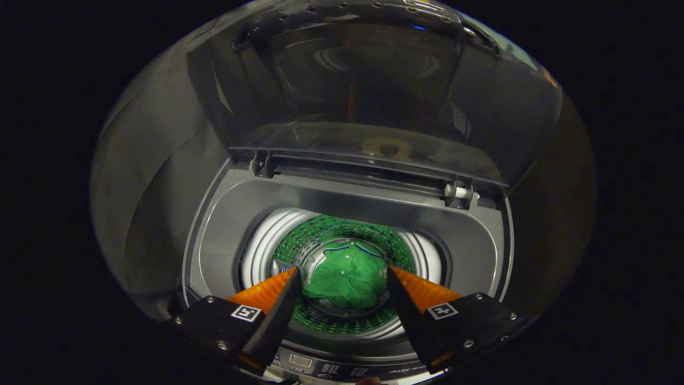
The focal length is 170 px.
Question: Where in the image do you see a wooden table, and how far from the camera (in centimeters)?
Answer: wooden table not found

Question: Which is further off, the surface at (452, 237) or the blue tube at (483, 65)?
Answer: blue tube not found

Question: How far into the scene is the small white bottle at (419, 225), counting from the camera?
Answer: small white bottle not found

Question: How far does the surface at (428, 143) lie from the point of view of this shot?
Answer: approximately 12.9 centimetres

Question: Where in the image do you see the raised lid, and how far from the camera (in centimeters)?
Answer: (368, 85), 9.5 centimetres

Question: What distance separates the surface at (404, 234) from the surface at (424, 90)?
Answer: approximately 19.1 centimetres

